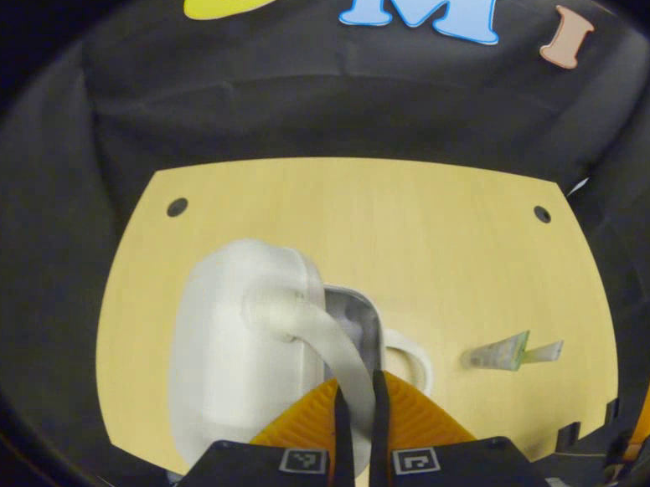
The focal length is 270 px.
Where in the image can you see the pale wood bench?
(413, 230)

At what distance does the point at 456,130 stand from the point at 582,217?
619mm

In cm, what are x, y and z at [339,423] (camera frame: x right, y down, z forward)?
(0.3, 8.1, 8.4)

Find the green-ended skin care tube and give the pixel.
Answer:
[510,351]

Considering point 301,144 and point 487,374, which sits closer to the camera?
point 487,374

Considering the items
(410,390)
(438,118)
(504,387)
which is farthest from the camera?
(438,118)

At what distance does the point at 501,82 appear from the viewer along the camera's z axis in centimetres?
50.0

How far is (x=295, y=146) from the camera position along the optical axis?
0.812m

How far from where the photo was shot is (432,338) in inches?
16.13

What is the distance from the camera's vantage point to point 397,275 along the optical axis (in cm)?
48.0

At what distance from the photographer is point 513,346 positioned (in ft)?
0.831

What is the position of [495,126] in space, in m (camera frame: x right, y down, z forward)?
(0.508, -0.430, 0.636)

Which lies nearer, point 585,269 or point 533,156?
point 585,269

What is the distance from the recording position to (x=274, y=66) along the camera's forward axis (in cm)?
57.5

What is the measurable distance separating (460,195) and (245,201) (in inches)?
20.29

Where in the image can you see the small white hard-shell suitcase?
[237,347]

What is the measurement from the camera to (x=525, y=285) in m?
0.452

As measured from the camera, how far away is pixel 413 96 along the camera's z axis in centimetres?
61.5

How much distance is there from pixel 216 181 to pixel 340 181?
316mm

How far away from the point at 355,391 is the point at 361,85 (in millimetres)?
765
